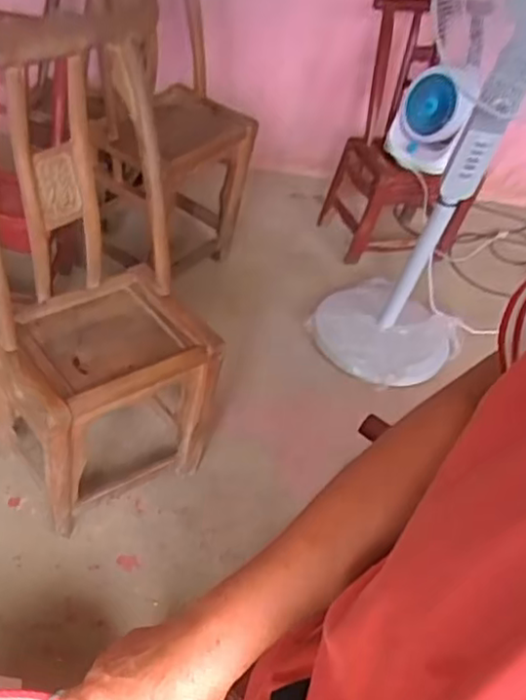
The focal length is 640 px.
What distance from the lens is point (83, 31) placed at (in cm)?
118.4

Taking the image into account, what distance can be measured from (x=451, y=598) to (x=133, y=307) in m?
1.29

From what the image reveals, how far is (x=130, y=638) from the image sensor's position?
0.38 m

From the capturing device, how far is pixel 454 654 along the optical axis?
20.5 centimetres

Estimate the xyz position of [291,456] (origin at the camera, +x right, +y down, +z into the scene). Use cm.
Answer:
(7.1, 29.6, 173.1)

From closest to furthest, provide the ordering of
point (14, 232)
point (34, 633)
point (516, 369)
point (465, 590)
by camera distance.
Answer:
point (465, 590)
point (516, 369)
point (34, 633)
point (14, 232)

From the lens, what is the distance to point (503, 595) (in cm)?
20.1

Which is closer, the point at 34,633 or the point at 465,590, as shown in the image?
the point at 465,590

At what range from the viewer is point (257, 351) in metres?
1.99

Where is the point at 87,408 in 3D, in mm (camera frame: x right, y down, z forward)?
(-335, 116, 1206)

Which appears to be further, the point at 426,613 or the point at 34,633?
the point at 34,633

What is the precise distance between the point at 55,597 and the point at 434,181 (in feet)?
5.85

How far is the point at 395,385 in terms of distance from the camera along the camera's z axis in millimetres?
2059

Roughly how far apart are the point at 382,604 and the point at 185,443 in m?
1.35

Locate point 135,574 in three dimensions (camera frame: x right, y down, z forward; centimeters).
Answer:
(-28.0, 50.5, 135.1)

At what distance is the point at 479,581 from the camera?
0.21m

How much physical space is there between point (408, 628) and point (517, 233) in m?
2.76

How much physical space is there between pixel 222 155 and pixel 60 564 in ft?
4.14

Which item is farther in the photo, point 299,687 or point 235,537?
point 235,537

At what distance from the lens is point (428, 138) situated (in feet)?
7.80

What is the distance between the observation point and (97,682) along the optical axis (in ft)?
1.16

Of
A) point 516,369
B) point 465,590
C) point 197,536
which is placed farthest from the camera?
point 197,536

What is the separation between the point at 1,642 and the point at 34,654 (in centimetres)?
7.7
